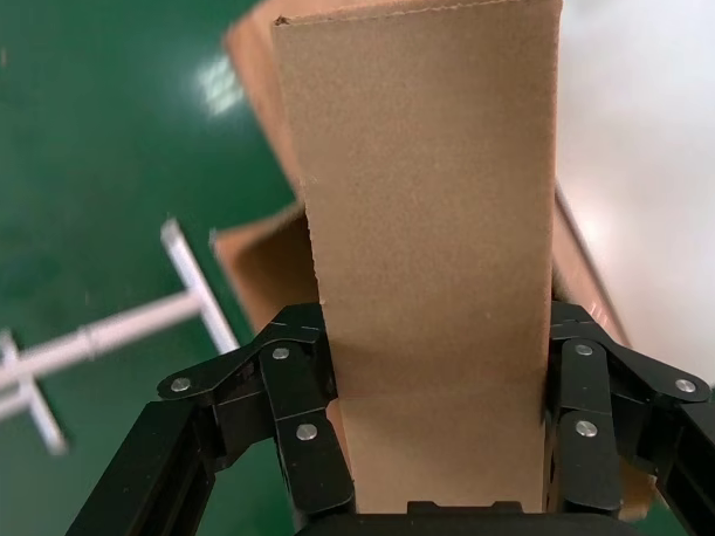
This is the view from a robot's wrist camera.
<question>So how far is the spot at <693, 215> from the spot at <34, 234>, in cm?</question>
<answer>approximately 105.8 cm</answer>
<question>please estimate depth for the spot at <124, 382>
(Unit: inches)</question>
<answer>approximately 41.9 in</answer>
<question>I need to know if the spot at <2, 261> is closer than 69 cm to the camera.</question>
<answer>no</answer>
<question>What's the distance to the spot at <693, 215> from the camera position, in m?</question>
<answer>approximately 0.508 m</answer>
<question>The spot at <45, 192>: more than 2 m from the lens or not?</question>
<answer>no</answer>
